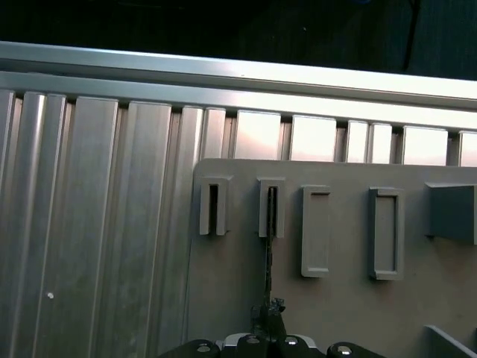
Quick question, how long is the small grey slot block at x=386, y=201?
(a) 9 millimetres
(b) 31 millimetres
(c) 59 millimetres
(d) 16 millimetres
c
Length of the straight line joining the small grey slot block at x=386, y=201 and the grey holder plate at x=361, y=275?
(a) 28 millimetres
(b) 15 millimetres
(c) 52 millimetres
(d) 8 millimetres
c
